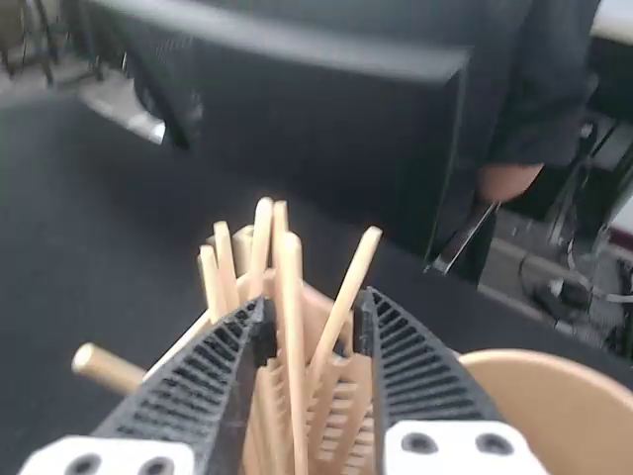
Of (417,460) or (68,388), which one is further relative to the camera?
(68,388)

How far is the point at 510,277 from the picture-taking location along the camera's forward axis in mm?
1297

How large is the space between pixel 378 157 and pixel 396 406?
1.094 ft

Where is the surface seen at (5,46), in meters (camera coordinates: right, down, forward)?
(-1.317, -0.788, 1.815)

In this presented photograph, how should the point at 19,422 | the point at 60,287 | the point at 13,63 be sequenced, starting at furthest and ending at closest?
the point at 13,63
the point at 60,287
the point at 19,422

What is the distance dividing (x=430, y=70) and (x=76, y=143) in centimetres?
36.2

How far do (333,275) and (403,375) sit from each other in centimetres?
28.1

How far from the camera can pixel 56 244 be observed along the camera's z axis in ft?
1.199

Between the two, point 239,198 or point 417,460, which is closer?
point 417,460

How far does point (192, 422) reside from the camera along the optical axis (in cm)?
8.5

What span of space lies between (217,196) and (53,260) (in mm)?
145

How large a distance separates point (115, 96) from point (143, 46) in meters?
1.567

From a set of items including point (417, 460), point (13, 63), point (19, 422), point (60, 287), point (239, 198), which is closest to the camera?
point (417, 460)

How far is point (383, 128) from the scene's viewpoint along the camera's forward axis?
371 mm

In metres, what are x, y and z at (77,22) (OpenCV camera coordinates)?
(-1.044, -0.906, 1.874)

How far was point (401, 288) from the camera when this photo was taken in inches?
14.57

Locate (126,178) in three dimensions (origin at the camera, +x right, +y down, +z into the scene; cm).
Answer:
(-19.3, -5.7, 43.2)

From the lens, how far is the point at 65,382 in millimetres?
286

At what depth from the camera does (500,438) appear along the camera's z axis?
76 millimetres

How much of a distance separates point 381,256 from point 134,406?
318 millimetres

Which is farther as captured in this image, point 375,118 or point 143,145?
point 143,145

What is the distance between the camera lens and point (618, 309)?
1251mm

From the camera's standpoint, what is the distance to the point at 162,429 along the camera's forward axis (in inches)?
3.24
